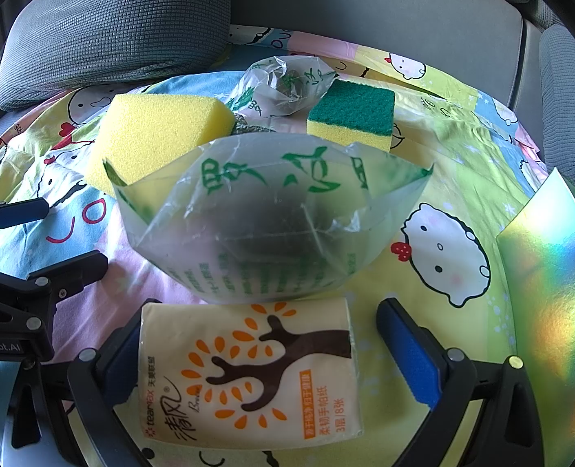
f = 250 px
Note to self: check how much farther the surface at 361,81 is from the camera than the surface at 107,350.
roughly 0.269m
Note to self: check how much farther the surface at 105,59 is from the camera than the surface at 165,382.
roughly 0.162m
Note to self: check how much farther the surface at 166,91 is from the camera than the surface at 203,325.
roughly 0.188m
